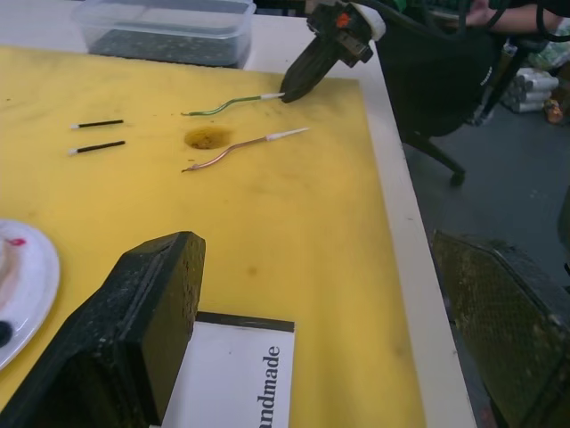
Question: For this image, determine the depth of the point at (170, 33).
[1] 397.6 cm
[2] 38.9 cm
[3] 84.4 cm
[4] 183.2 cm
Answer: [2] 38.9 cm

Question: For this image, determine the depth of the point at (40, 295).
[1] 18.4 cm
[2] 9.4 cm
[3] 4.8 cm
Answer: [1] 18.4 cm

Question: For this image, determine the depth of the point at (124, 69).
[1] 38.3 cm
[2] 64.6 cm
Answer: [1] 38.3 cm

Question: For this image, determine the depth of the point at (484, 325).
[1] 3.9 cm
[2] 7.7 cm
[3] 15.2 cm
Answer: [2] 7.7 cm

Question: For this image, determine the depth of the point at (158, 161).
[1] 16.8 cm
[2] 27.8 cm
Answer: [2] 27.8 cm

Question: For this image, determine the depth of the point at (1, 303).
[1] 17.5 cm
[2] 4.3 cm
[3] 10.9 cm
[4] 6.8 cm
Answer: [1] 17.5 cm

